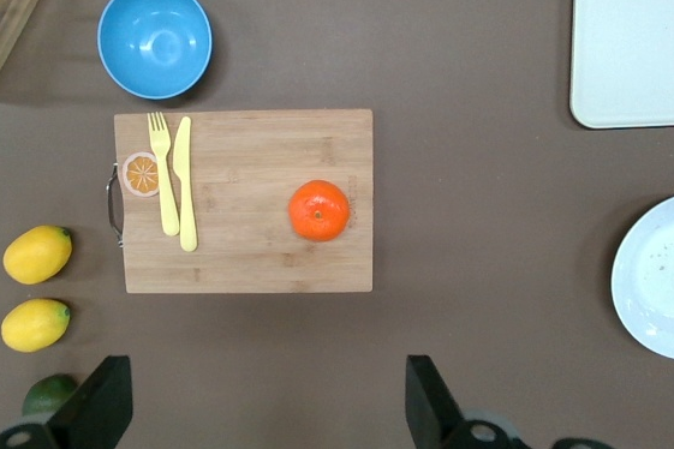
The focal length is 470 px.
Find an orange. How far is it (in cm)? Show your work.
Location: (317, 208)
Edge pixels: (288, 210), (349, 210)
Size in the image = 349 - 288 = 61 px
Actual size ≈ 7.1 cm
Distance from the camera = focal length × actual size / size in the image = 470 × 7.1 / 61 = 54.7 cm
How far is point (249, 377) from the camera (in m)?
0.642
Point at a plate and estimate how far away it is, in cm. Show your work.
Location: (646, 265)
Edge pixels: (645, 214), (645, 346)
Size in the image = 346 - 214 = 132 px
Actual size ≈ 17.7 cm
Distance from the camera = focal length × actual size / size in the image = 470 × 17.7 / 132 = 63.0 cm
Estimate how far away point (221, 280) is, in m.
0.616
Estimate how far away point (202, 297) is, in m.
0.628
